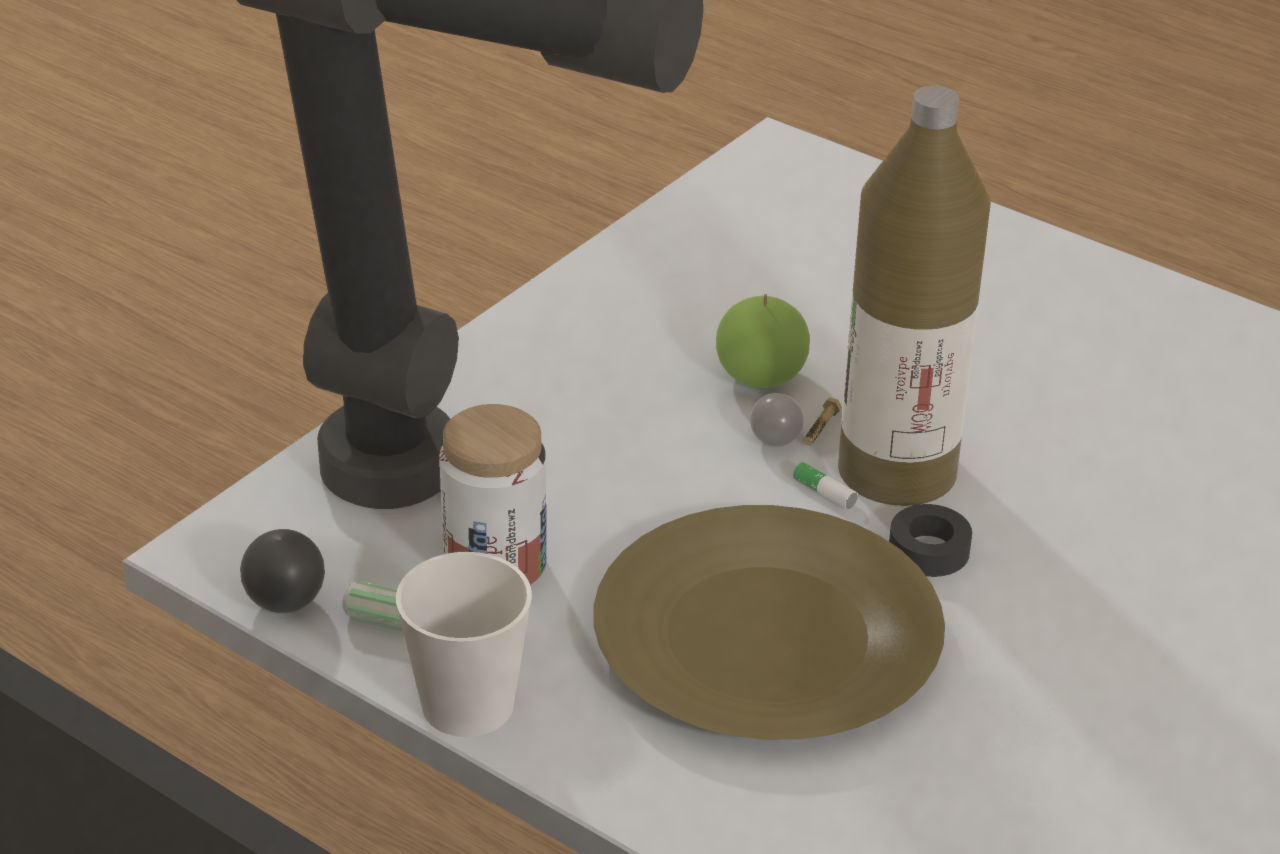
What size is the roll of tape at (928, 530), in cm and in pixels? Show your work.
True size ≈ 5.9 cm
Opposite edges: (905, 509), (964, 564)
Size in pixels = √((964 − 905)² + (564 − 509)²) = 81 px
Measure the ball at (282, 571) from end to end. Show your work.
True size ≈ 5.6 cm
Opposite edges: (240, 571), (324, 571)
Size in pixels = 324 − 240 = 84 px
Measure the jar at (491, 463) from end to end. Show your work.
True size ≈ 10.2 cm
Opposite edges: (491, 404), (493, 555)
Size in pixels = √((493 − 491)² + (555 − 404)²) = 151 px
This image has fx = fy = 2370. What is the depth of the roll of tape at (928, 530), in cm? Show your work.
Distance from the camera = focal length × true size ÷ size in pixels = 2370 × 5.9 ÷ 81 = 172.6 cm
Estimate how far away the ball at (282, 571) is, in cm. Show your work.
Distance from the camera = focal length × true size ÷ size in pixels = 2370 × 5.6 ÷ 84 = 158.0 cm
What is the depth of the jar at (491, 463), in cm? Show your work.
Distance from the camera = focal length × true size ÷ size in pixels = 2370 × 10.2 ÷ 151 = 160.1 cm
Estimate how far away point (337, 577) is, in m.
1.640
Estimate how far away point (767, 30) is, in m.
3.750
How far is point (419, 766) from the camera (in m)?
2.447
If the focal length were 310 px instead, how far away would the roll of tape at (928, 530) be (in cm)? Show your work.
Distance from the camera = focal length × true size ÷ size in pixels = 310 × 5.9 ÷ 81 = 22.6 cm
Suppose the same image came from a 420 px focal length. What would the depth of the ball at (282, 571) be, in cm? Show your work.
Distance from the camera = focal length × true size ÷ size in pixels = 420 × 5.6 ÷ 84 = 28.0 cm
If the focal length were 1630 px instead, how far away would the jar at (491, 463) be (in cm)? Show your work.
Distance from the camera = focal length × true size ÷ size in pixels = 1630 × 10.2 ÷ 151 = 110.1 cm
